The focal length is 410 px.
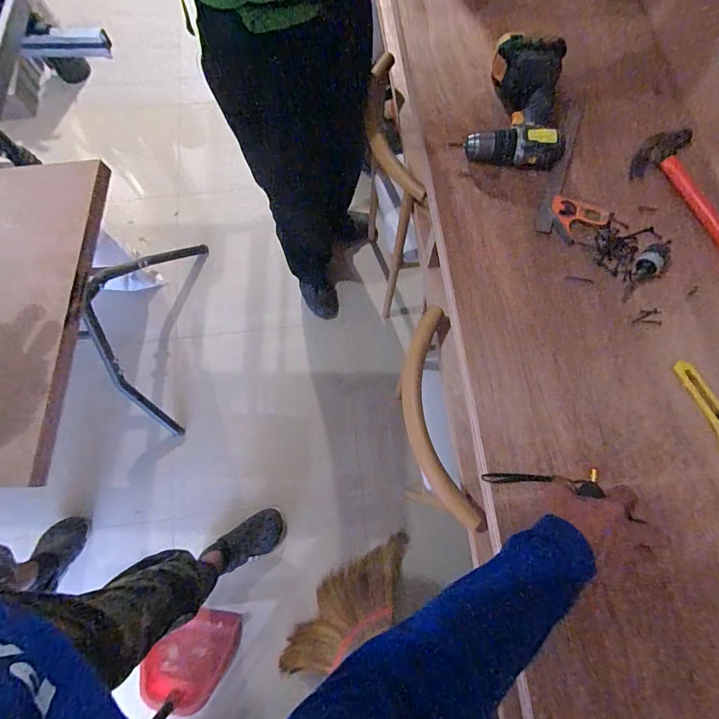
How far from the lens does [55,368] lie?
404 millimetres

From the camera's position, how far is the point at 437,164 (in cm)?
71.7

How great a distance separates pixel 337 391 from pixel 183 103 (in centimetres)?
145.9

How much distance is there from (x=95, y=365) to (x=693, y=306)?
152.0 centimetres

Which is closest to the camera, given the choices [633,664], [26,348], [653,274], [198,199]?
[26,348]

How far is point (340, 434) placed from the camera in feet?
4.864

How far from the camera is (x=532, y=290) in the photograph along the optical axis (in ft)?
2.181

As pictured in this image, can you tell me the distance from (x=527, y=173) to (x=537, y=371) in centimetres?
33.2

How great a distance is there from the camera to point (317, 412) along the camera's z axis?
4.905 ft

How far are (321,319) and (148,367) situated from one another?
62.0 centimetres

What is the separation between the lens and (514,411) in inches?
25.06

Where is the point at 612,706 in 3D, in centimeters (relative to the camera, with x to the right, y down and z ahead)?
(30.9, 42.2, 50.0)

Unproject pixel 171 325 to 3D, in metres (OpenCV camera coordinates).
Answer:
(-0.667, -0.122, 1.480)

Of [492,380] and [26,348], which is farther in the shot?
[492,380]

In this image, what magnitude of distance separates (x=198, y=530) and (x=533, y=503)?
3.690 ft

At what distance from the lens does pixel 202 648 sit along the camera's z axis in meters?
1.194

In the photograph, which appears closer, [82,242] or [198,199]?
[82,242]

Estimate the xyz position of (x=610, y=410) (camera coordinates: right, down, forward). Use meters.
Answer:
(0.373, 0.076, 0.602)

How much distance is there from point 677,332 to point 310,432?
1.137m

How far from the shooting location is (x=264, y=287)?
1.515 metres

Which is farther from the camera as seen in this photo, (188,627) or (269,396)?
(269,396)

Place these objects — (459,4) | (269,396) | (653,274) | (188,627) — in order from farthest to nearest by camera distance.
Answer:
(269,396) → (188,627) → (459,4) → (653,274)

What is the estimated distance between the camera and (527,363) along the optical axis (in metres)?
0.650
